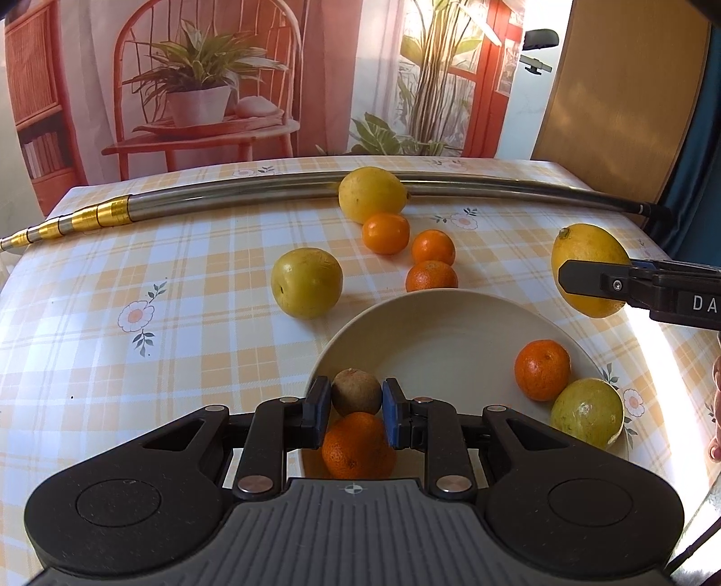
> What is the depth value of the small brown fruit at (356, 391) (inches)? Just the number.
5.5
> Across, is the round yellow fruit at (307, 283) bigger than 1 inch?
yes
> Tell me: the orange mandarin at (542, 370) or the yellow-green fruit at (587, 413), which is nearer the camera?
yellow-green fruit
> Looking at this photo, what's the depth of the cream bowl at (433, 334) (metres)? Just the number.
0.215
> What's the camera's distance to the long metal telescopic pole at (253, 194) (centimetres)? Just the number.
31.1
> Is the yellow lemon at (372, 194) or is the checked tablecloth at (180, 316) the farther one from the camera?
yellow lemon
